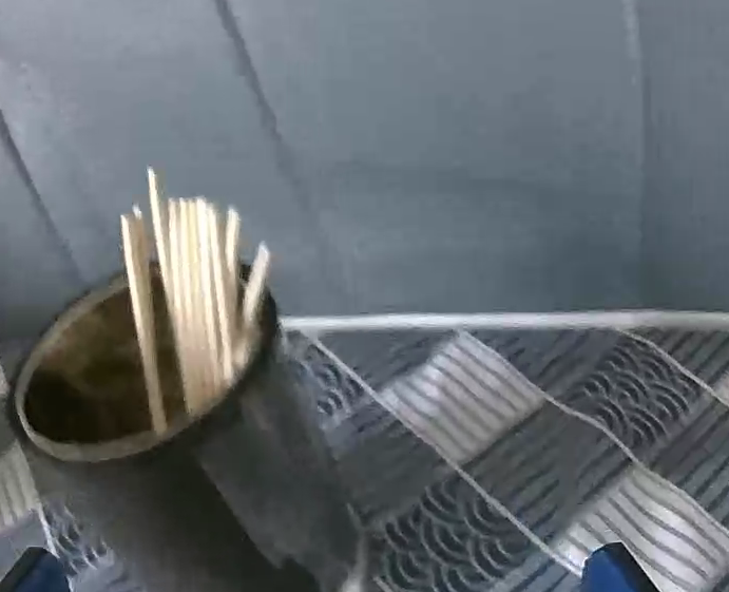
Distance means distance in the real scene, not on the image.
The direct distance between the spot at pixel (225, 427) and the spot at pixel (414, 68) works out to 21.7 cm.
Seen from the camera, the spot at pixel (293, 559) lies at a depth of 24.3 cm.
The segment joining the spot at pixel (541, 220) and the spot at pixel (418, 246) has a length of 7.9 cm.
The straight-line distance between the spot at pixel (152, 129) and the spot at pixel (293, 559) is 27.2 cm.
